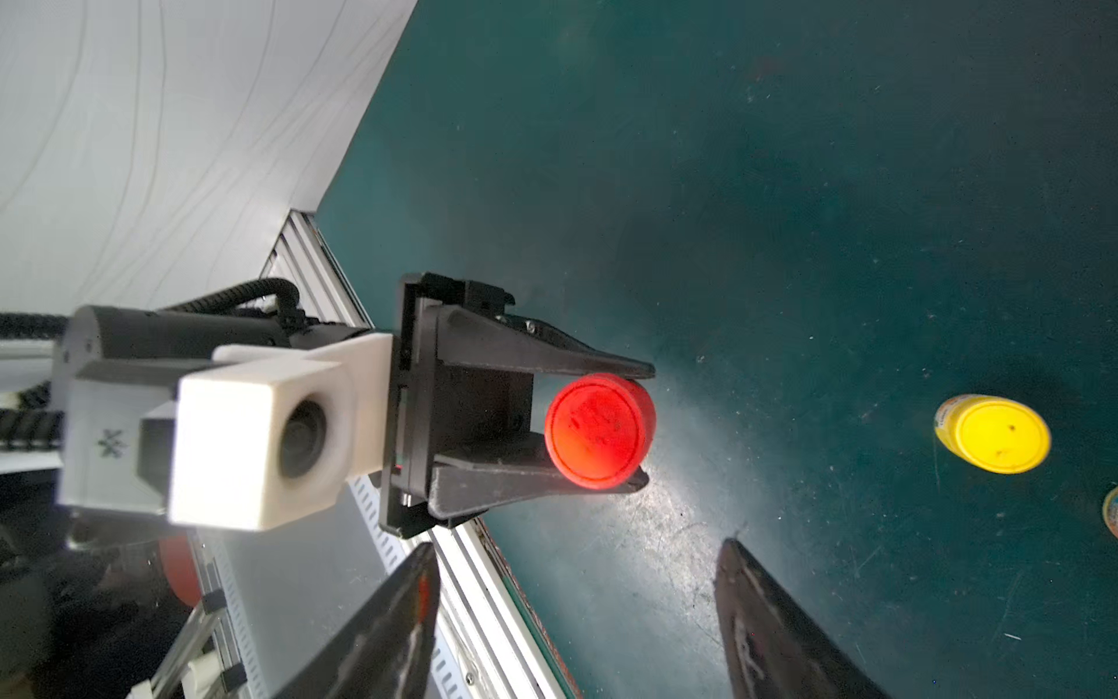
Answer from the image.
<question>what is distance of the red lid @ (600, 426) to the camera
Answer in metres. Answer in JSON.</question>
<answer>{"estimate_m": 0.125}</answer>
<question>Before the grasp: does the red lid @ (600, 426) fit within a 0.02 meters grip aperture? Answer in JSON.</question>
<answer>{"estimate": false}</answer>
